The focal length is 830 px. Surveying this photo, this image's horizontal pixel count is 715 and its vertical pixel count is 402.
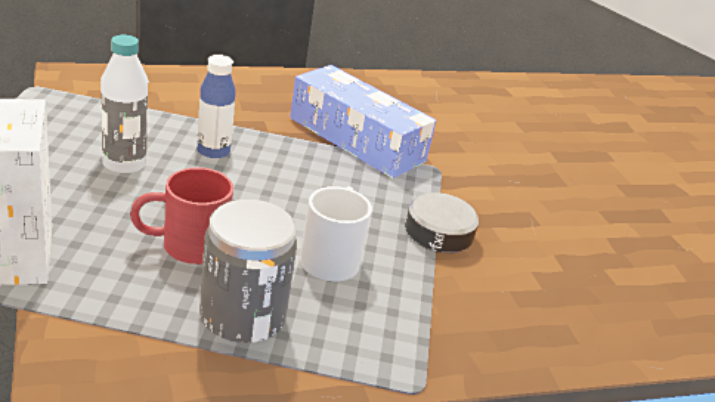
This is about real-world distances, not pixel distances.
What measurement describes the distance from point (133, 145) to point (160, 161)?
2.25 inches

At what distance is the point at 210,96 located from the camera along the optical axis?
103.1cm

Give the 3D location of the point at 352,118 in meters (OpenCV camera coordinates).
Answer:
(-0.008, -0.111, 1.122)

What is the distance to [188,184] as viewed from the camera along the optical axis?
913mm

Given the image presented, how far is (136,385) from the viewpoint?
742 mm

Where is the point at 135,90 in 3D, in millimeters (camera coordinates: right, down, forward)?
(-261, -129, 961)

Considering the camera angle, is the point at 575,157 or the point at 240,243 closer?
the point at 240,243

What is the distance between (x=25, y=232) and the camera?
0.79 metres

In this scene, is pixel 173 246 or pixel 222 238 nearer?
pixel 222 238

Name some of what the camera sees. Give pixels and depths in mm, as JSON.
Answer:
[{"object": "can", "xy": [440, 222], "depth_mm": 977}, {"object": "box", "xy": [8, 191], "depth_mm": 757}, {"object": "bottle", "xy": [124, 108], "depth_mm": 968}]

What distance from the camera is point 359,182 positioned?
108.8 cm

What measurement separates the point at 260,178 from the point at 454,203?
0.25 metres

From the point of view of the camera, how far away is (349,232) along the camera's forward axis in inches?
34.44

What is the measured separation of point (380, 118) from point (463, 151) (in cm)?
16.9

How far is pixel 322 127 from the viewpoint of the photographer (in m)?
1.17

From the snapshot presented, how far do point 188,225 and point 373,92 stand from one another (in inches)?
15.78

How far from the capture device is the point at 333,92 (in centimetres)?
114.4

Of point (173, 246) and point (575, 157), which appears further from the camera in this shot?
point (575, 157)
